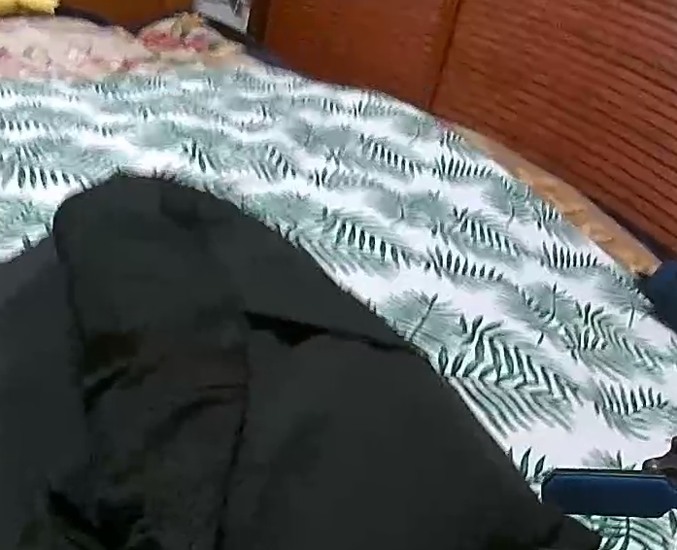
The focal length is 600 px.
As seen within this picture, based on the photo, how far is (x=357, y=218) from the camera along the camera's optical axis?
61.6 centimetres

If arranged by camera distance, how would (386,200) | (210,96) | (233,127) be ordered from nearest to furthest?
(386,200) → (233,127) → (210,96)

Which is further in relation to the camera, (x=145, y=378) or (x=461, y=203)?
(x=461, y=203)

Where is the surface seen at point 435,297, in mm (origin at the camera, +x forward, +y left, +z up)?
(504, -82, -17)

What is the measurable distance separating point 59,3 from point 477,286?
148.0cm

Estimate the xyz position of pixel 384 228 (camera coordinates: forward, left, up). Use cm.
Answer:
(60.9, -4.7, 4.8)

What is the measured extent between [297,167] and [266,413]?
573 mm

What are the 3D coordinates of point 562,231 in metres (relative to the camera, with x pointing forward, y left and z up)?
(0.758, -0.299, 0.070)

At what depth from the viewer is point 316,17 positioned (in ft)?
5.155

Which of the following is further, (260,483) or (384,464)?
(384,464)

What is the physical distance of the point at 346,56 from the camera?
1.499 meters

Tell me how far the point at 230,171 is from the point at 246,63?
0.931 metres

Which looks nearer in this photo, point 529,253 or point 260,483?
point 260,483

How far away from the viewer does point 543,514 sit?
176 mm

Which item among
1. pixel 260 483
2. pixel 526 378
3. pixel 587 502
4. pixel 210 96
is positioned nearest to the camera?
pixel 260 483

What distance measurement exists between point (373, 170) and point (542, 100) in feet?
1.736

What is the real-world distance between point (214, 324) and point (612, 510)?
16.9 centimetres

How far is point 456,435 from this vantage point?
0.178 m

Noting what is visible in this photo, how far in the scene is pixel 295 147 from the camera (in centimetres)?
76.1

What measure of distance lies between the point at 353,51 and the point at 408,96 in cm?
23.6

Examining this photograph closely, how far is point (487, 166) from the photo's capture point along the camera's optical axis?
85.1cm

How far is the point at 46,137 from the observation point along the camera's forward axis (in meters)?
0.634

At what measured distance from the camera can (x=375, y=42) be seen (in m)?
1.409
